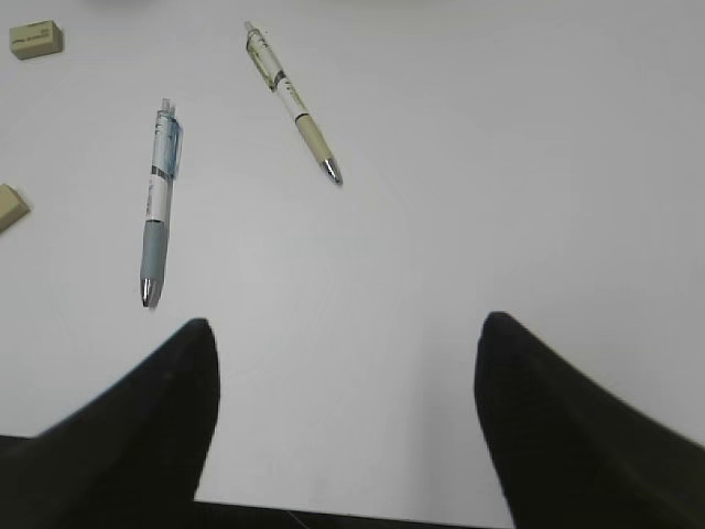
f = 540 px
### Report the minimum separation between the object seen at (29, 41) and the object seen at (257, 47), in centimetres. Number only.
13.7

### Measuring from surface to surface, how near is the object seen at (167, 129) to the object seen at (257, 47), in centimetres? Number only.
6.4

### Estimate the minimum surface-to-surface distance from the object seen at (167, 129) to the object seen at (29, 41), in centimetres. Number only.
9.5

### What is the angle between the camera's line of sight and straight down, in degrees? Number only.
18

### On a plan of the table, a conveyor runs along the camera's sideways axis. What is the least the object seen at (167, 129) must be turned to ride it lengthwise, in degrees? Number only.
89

